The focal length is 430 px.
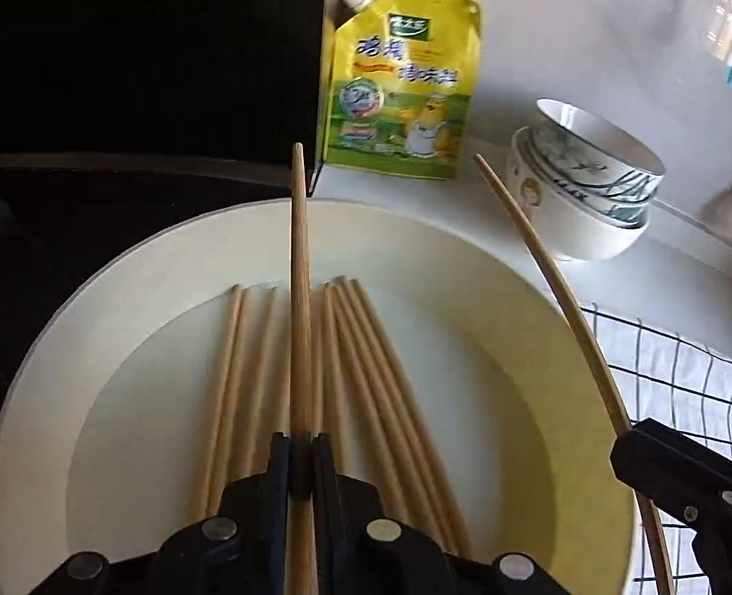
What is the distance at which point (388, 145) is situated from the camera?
368mm

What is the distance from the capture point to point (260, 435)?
0.197 metres

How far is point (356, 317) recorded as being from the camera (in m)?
0.248

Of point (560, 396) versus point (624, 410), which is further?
point (560, 396)

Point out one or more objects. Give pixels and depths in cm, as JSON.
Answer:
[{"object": "white plate", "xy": [55, 373], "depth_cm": 16.0}, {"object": "yellow seasoning pouch", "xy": [399, 84], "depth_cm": 33.9}, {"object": "wooden chopstick", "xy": [299, 302], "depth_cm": 14.1}]

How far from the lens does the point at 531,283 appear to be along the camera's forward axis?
0.708ft

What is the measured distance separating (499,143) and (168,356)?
34.4 cm

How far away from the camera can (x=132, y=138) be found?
336 millimetres

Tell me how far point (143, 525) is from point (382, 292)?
7.38 inches

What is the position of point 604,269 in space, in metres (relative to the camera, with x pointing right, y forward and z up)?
(0.230, 0.368, 0.031)

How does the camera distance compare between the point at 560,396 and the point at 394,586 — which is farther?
the point at 560,396

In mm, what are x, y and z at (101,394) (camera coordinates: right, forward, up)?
(-141, 195, -51)

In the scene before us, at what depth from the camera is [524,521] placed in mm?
194

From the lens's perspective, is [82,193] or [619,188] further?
[82,193]

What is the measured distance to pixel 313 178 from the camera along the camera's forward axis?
0.364 meters

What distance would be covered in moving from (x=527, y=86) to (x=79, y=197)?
41.8cm

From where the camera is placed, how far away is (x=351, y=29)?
30.9 centimetres

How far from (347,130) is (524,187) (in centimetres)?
16.0
